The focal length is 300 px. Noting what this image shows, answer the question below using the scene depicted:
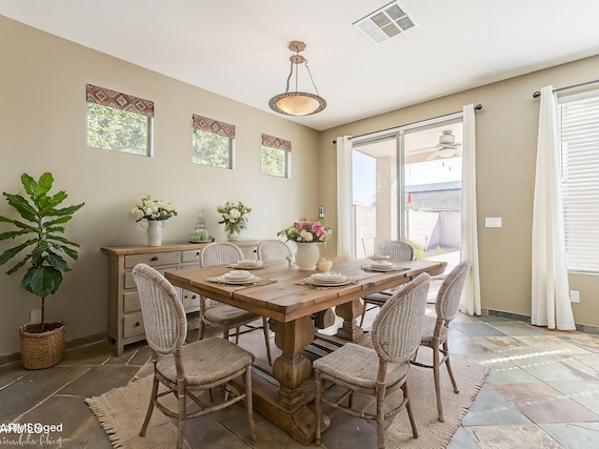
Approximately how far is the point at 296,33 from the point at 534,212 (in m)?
3.13

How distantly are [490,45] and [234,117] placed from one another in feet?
9.96

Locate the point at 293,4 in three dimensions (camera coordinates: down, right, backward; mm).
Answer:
(-1714, -46, -2315)

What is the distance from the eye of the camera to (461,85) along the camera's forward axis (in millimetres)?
3681

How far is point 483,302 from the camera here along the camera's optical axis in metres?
3.67

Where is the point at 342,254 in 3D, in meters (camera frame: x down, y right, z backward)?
(0.52, 0.74, -5.07)

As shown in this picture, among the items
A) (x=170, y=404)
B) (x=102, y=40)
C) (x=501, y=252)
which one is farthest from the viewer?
(x=501, y=252)

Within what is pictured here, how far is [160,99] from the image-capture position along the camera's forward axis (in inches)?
133

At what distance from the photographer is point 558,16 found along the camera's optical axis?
8.03 ft

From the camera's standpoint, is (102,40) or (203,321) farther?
(102,40)

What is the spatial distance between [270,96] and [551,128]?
326 centimetres

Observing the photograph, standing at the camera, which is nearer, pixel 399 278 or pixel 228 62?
pixel 399 278

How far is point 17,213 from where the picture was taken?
2.53 meters

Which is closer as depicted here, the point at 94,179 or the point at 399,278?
the point at 399,278

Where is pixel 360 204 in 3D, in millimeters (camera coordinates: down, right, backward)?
(-343, 1050, -5064)

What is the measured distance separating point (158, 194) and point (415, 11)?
305 centimetres

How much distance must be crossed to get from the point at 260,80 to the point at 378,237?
2898 mm

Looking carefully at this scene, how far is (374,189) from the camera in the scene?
4.92 meters

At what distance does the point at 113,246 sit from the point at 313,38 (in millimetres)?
2786

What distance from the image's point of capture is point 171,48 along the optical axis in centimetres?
291

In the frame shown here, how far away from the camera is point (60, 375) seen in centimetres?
228

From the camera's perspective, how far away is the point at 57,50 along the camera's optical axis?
107 inches

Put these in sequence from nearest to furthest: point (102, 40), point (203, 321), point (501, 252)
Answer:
point (203, 321)
point (102, 40)
point (501, 252)
